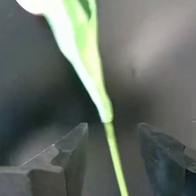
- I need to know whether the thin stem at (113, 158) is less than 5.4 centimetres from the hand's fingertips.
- Yes
